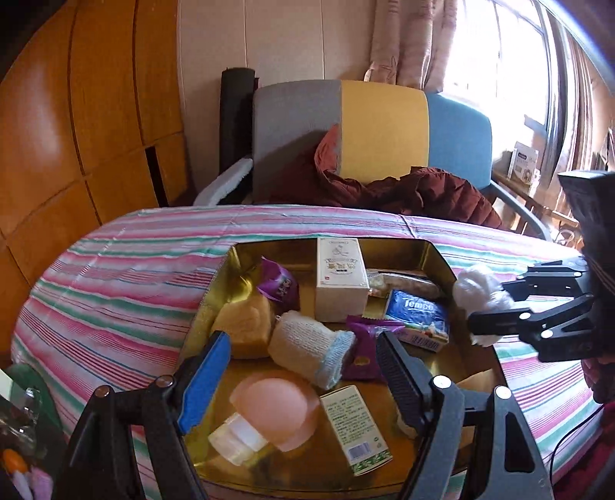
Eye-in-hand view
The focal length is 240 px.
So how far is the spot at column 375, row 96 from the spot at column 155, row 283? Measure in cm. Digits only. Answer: 99.3
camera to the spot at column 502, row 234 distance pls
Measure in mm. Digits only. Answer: 424
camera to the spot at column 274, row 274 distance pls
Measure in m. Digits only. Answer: 0.255
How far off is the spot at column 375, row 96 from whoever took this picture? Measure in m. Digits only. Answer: 0.744
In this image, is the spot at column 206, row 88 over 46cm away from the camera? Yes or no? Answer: yes
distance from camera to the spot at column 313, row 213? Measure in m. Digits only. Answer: 0.463
